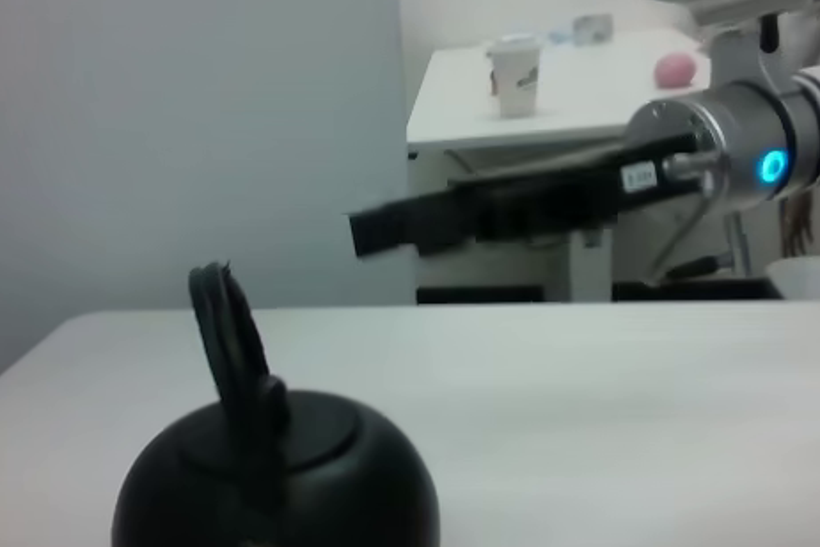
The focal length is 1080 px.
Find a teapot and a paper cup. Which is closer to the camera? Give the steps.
Teapot: pixel (277, 544), depth: about 39.1 cm
Paper cup: pixel (515, 75), depth: about 177.3 cm
Comparison: 39.1 < 177.3
Closer: teapot
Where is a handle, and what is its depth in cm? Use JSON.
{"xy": [231, 348], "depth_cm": 42.0}
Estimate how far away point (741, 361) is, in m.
0.66
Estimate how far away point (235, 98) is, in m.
0.82
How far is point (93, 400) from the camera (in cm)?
70.3
